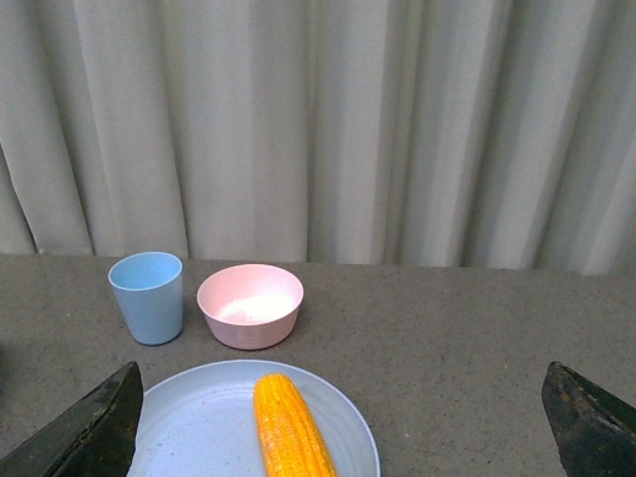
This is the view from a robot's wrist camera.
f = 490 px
**How far off is point <58, 210> from whoever took this picture?**
655 mm

**Estimate the distance from the camera to point <369, 324>.**
571 mm

**camera to point <383, 363> distance pls**
510 mm

**Point <220, 465> is how far from point <369, 324>?**
246 mm

**Camera-wise, point <220, 465> or point <562, 327>, which is closer?**
point <220, 465>

**Please compute the straight-line distance between point <18, 291> and point <292, 288>.**
365 mm

**At what distance from the camera does point <18, 291> appear?**
614 mm

